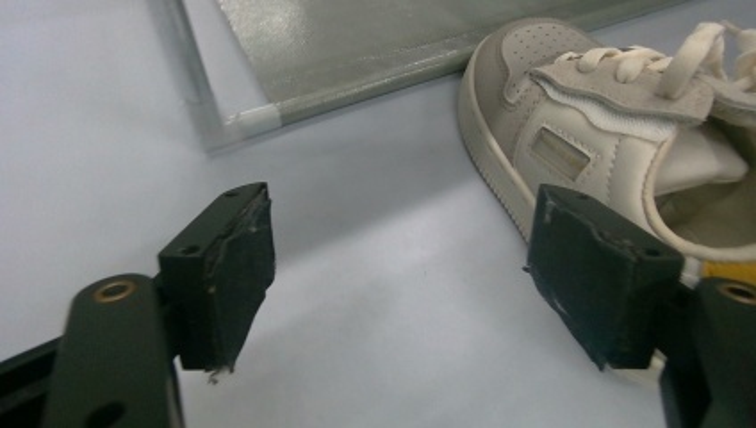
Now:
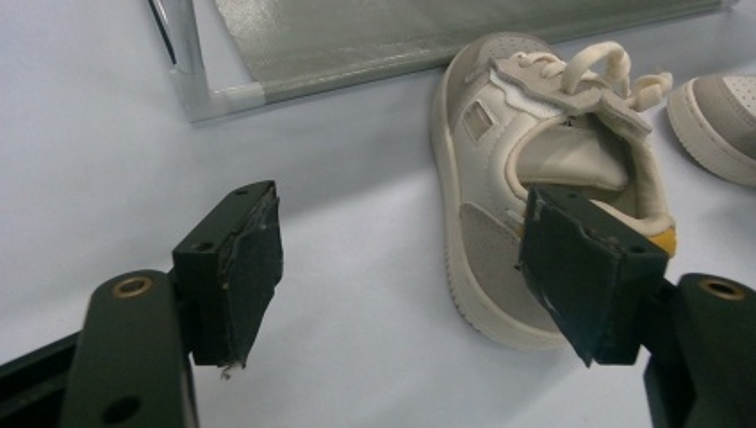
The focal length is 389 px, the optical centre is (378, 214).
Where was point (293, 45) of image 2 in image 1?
[310, 59]
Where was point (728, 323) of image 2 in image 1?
on the gripper
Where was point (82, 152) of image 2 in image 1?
[99, 192]
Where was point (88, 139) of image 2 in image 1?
[104, 178]
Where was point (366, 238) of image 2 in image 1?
[395, 269]
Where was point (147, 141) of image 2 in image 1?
[162, 176]
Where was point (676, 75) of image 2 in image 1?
out of view
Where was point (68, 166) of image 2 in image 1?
[85, 208]
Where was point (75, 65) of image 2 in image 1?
[93, 101]
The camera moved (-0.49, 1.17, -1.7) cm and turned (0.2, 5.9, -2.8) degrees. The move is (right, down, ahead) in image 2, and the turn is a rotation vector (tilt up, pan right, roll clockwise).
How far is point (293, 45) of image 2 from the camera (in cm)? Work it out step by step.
Match in image 1: (310, 59)
Lens distortion: small
Corrected for the turn = (310, 59) rotated by (-0.2, -5.9, 2.8) degrees = (276, 53)
Shift in x = 276 - 293 = -17 px
Pixels from centre = 276 - 378 = -102 px
Depth = (focal length × move right - pixels from centre × move ahead) / shift = (389 × (-0.49) - (-102) × (-1.7)) / (-17) = (-190.61 - 173.4) / (-17) = -364.01 / (-17) = 21.4 cm
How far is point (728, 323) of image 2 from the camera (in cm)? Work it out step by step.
Match in image 1: it moves with the camera, so can't triangulate
Depth by eye ≈ 5.9 cm
